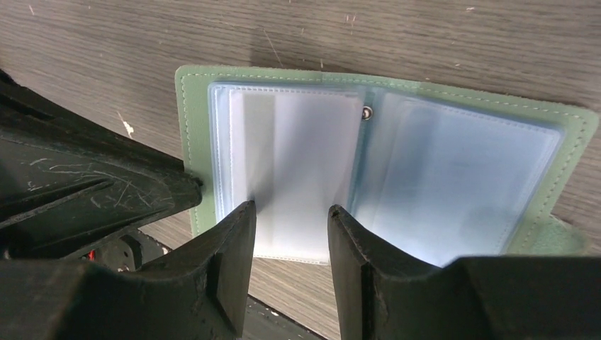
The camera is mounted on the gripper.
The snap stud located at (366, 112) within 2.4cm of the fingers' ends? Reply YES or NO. NO
